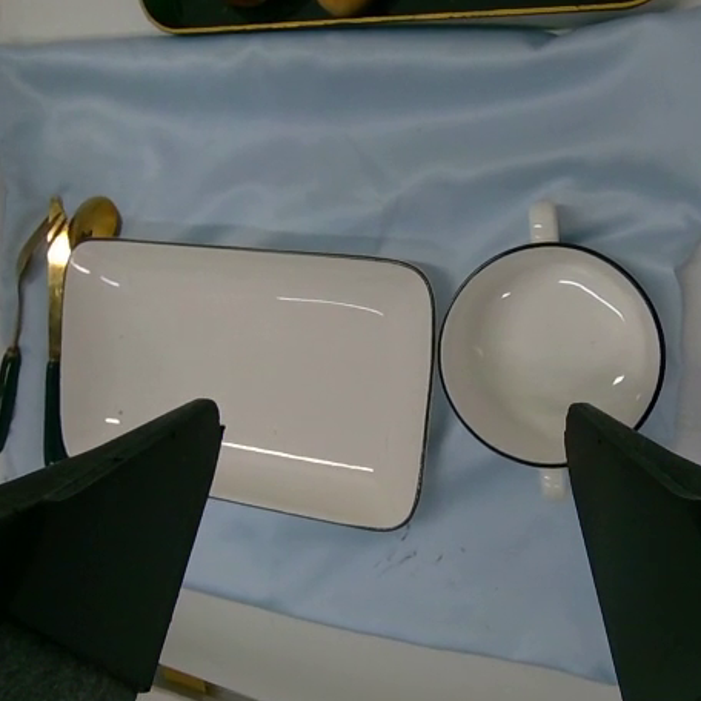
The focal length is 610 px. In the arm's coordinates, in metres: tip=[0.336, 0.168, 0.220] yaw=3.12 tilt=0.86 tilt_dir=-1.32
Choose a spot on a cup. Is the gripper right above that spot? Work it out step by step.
Cup: at (551, 329)
Going straight down, the gripper lands at: (505, 357)
Offset right in the picture ≈ 0.024 m
Offset up in the picture ≈ 0.016 m
Picture right, in the arm's axes = (cos(yaw), sin(yaw)) = (cos(3.12), sin(3.12)) = (-1.000, 0.022)
Picture up, in the arm's axes = (-sin(yaw), cos(yaw)) = (-0.022, -1.000)
Move = offset right × picture right + offset up × picture up = 0.024 × (-1.000, 0.022) + 0.016 × (-0.022, -1.000) = (-0.024, -0.015) m
Target = tip + move = (0.336, 0.168) + (-0.024, -0.015) = (0.312, 0.153) m
Distance to move = √((-0.024)² + (-0.015)²) = 0.028 m
Lined up (within 0.02 m)? 0.028 ≥ 0.02, so no
